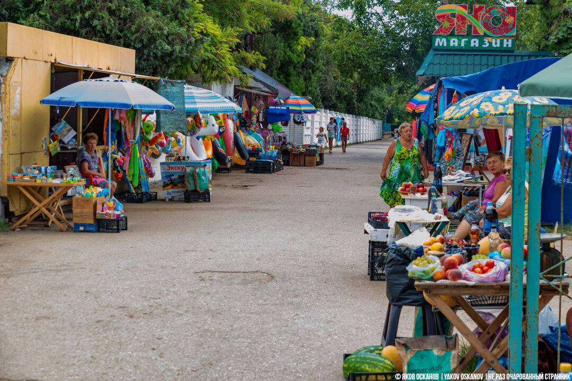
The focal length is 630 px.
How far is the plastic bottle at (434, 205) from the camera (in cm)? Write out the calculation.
Endpoints: (434, 194), (433, 213)
True span: about 23.5 cm
Span in the image = sqrt((434 - 433)^2 + (213 - 194)^2) = 19 px
Distance = focal length * true span / span in the image = 630 * 23.5 / 19 = 779.2 cm
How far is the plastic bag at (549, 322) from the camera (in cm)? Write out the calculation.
Endpoints: (548, 304), (548, 333)
True span: about 20.8 cm
Span in the image = 333 - 304 = 29 px
Distance = focal length * true span / span in the image = 630 * 20.8 / 29 = 451.9 cm
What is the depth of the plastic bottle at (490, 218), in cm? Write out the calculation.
Endpoints: (487, 202), (488, 234)
True span: about 26.0 cm
Span in the image = sqrt((488 - 487)^2 + (234 - 202)^2) = 32 px
Distance = focal length * true span / span in the image = 630 * 26.0 / 32 = 511.9 cm
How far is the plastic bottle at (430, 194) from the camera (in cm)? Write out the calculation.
Endpoints: (434, 183), (429, 212)
True span: about 37.7 cm
Span in the image = sqrt((434 - 429)^2 + (212 - 183)^2) = 29 px
Distance = focal length * true span / span in the image = 630 * 37.7 / 29 = 819.0 cm
